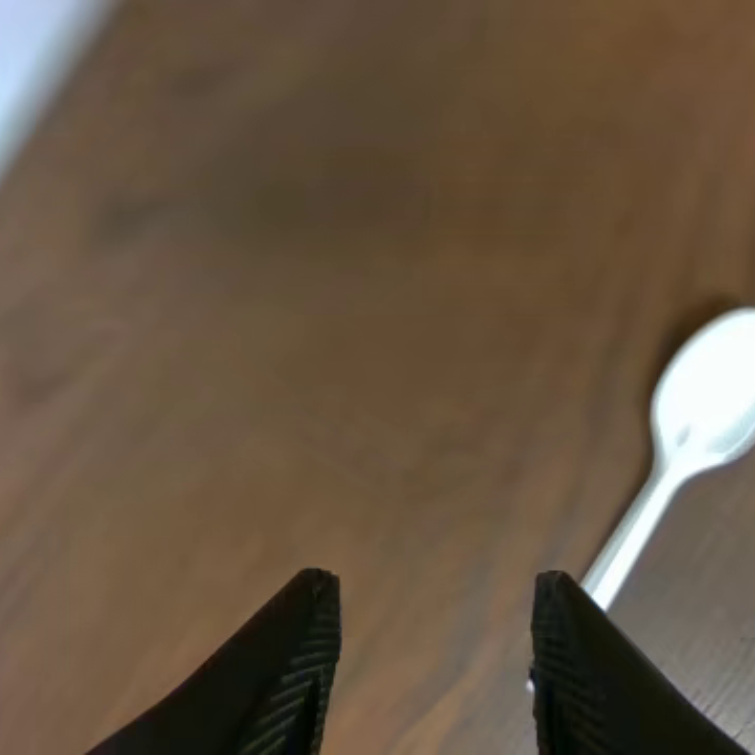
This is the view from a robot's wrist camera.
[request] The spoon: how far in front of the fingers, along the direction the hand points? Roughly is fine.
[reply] Something like 16 centimetres.
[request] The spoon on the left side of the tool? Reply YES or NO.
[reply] NO
